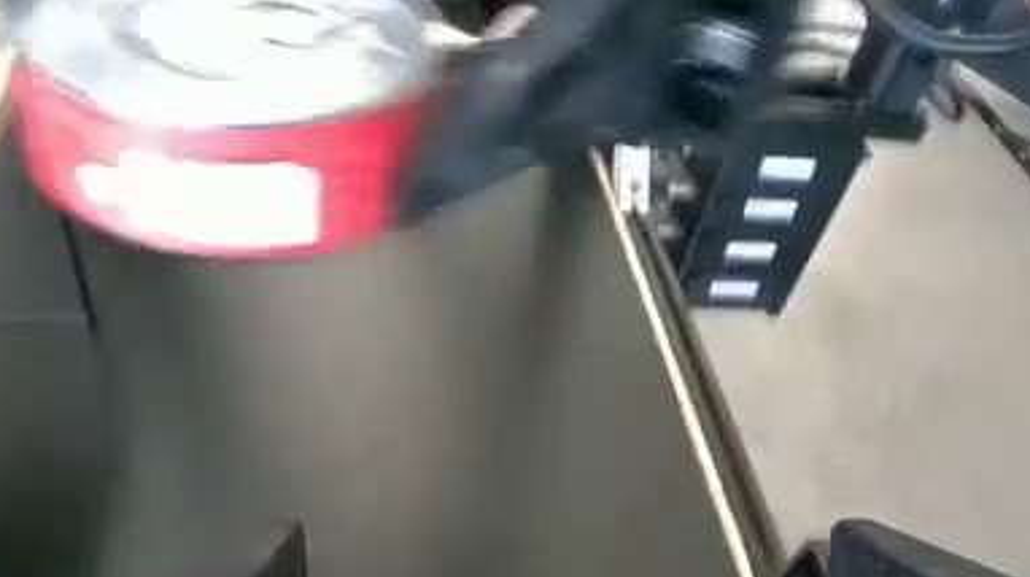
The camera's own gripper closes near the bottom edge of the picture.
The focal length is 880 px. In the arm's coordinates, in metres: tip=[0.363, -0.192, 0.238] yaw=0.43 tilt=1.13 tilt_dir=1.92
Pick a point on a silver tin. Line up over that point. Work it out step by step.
Silver tin: at (211, 28)
Spot straight below the gripper: below the image
Error right in the image ≈ -0.070 m
Error up in the image ≈ 0.112 m
Image right, in the arm's axes = (cos(yaw), sin(yaw)) = (cos(0.43), sin(0.43)) = (0.909, 0.417)
Image up, in the arm's axes = (-sin(yaw), cos(yaw)) = (-0.417, 0.909)
Move = error right × image right + error up × image up = -0.070 × (0.909, 0.417) + 0.112 × (-0.417, 0.909) = (-0.110, 0.073) m
New position = tip + move = (0.363, -0.192) + (-0.110, 0.073) = (0.253, -0.119) m
Length of the move = √((-0.110)² + 0.073²) = 0.132 m
Already lined up (within 0.02 m)? 0.132 ≥ 0.02, so no
